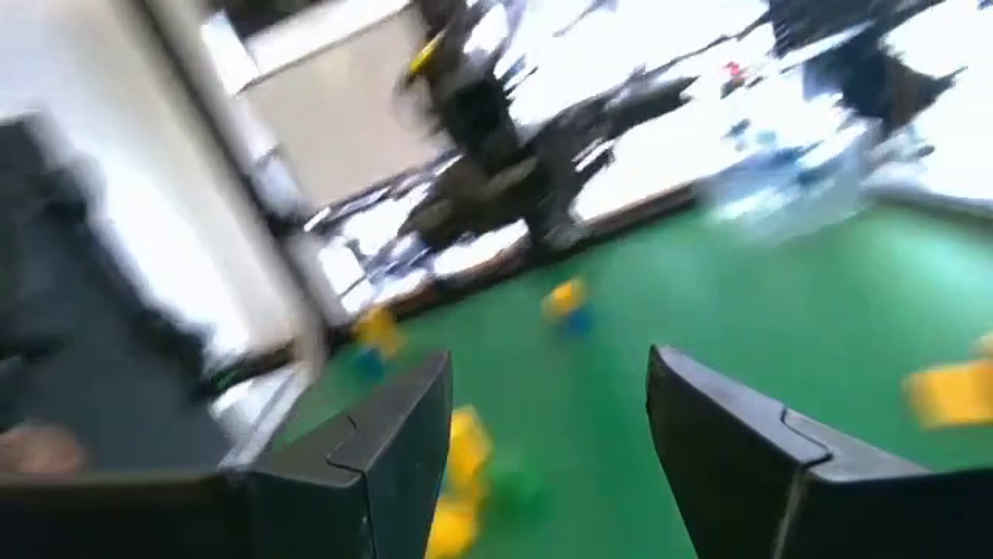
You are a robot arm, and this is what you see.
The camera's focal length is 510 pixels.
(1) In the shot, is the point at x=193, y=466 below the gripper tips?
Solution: Yes.
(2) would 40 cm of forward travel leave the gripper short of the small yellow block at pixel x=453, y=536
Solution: No.
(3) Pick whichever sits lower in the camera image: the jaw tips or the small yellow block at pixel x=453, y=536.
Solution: The small yellow block at pixel x=453, y=536.
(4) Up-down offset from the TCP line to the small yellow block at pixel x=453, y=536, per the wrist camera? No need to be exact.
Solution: Down by 22 cm.
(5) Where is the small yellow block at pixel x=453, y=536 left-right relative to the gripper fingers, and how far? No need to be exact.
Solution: Left by 5 cm.
